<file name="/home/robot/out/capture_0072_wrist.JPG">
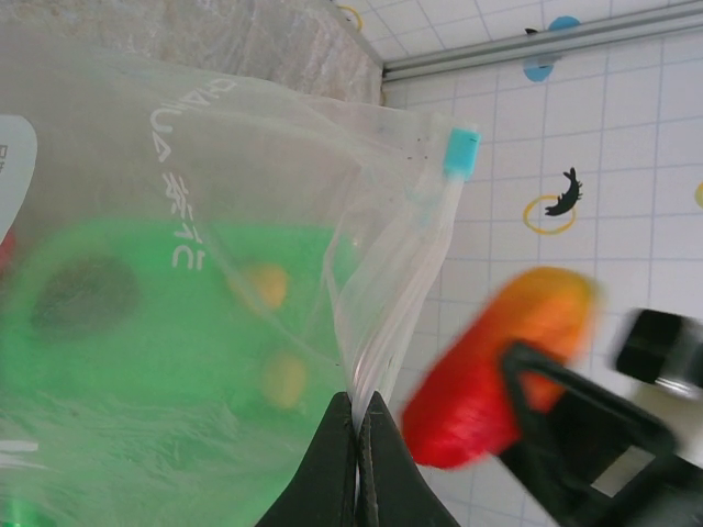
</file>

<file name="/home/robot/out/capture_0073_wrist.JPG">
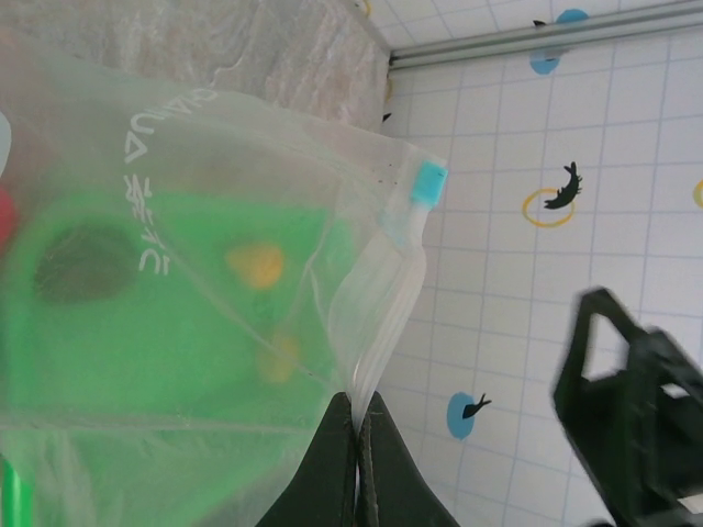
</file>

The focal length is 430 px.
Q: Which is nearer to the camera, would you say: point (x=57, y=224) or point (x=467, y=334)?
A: point (x=57, y=224)
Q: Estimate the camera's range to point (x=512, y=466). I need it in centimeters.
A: roughly 72.5 cm
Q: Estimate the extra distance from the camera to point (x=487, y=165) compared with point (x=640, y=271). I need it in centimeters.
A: roughly 12.2 cm
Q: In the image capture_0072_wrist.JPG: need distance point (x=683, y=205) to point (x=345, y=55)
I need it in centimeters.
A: roughly 56.3 cm
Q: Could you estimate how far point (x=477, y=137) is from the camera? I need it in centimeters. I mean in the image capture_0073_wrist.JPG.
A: roughly 79.0 cm
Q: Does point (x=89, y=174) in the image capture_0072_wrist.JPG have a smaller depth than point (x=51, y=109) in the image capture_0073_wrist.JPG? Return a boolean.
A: true
